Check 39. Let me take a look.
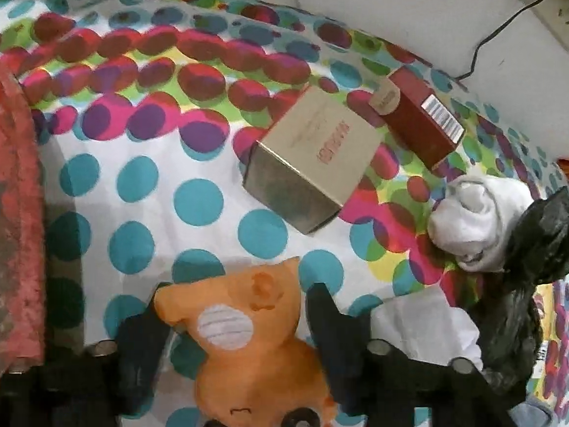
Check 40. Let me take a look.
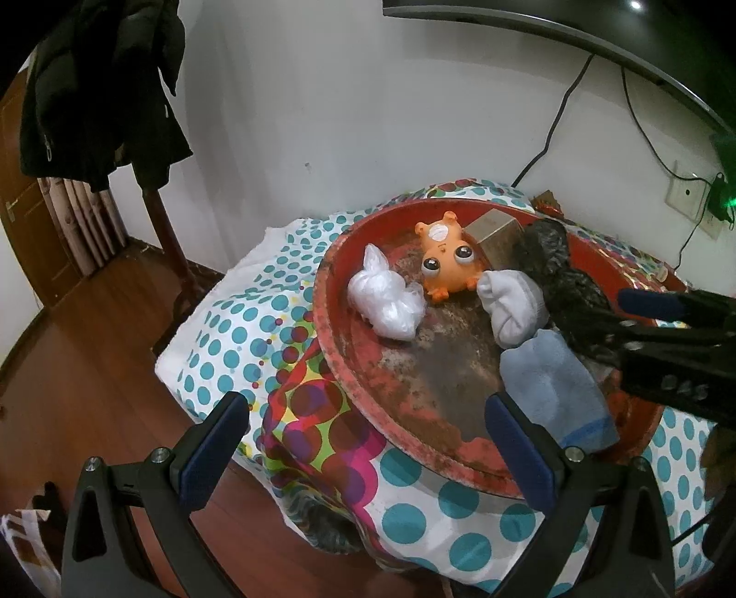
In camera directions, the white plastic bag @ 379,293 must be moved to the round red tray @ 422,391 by 2.9cm right, 6.6cm down and 1.7cm back.
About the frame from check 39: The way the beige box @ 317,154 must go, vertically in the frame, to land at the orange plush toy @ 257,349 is down.
